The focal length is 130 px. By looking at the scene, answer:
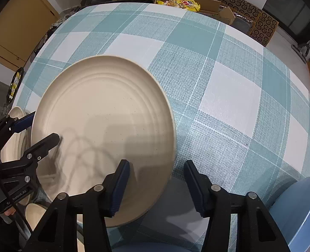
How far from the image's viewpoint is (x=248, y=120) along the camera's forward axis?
5.02 inches

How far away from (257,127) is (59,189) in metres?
0.280

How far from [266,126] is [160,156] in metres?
0.141

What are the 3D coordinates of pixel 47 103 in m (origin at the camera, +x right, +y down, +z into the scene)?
(-0.153, -0.034, 0.138)

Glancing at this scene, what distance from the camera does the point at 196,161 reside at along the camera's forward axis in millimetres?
127

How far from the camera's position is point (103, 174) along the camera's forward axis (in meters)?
0.133

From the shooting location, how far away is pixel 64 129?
147 millimetres

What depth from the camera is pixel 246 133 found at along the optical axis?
126mm

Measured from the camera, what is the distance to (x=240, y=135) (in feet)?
0.414

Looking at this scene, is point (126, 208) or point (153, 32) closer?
point (126, 208)

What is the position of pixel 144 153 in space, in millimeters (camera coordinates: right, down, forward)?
(-11, 27, 127)

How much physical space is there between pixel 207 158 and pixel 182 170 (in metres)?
0.029

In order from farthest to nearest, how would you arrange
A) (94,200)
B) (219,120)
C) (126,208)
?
(219,120), (126,208), (94,200)

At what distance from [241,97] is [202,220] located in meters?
0.155

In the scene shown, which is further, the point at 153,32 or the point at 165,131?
the point at 153,32

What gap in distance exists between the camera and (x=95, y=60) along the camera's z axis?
13.1 cm

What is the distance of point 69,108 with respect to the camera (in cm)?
14.8

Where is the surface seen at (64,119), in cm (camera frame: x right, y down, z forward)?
(-12.4, -1.0, 14.8)

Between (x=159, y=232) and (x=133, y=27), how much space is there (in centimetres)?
29.4

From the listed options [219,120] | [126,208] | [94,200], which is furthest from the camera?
[219,120]

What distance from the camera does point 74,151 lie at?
0.142 metres

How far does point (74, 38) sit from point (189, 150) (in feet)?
0.946

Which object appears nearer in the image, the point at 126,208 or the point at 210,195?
the point at 210,195
